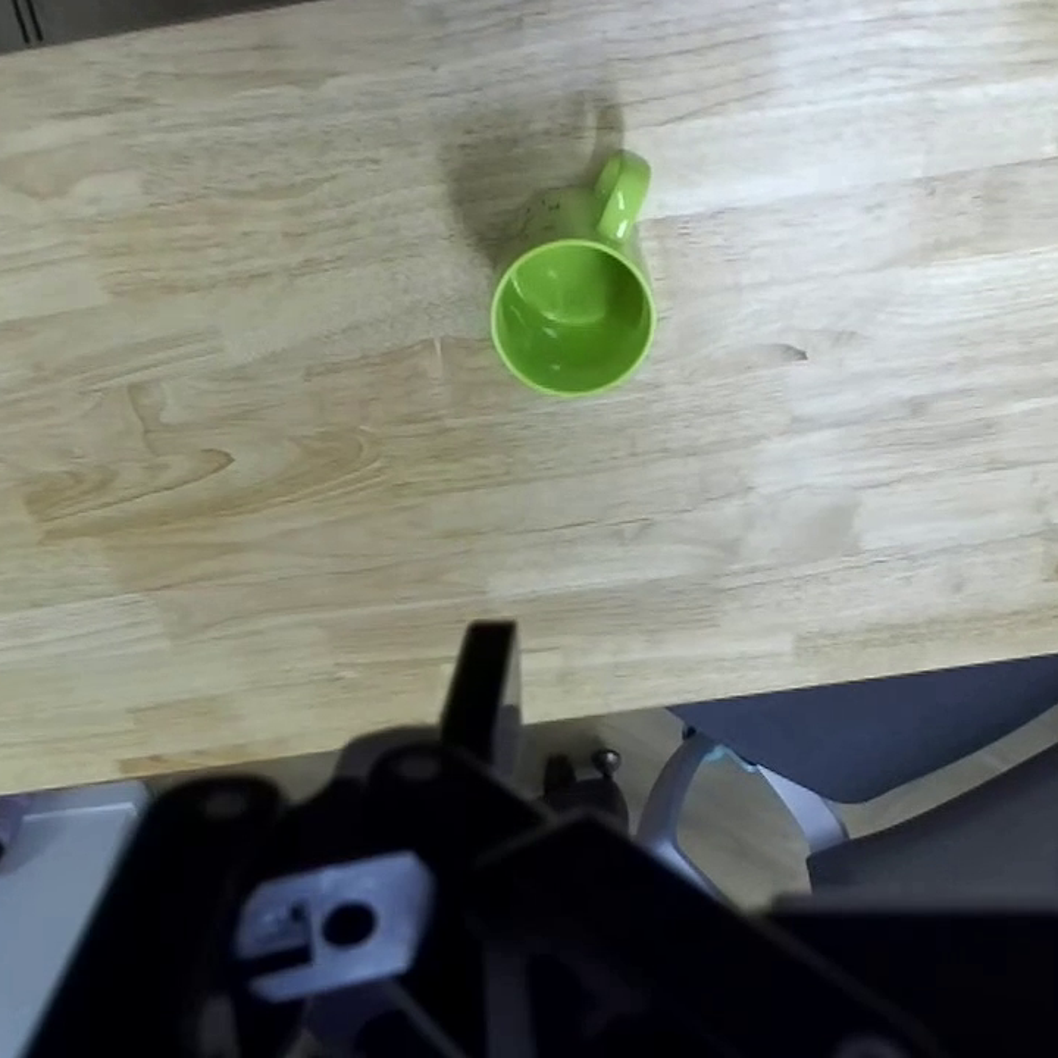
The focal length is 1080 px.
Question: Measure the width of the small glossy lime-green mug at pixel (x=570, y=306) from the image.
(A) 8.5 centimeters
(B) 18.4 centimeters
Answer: (A) 8.5 centimeters

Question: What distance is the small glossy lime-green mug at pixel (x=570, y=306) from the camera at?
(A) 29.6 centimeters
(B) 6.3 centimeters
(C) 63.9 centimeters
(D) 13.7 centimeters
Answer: (C) 63.9 centimeters

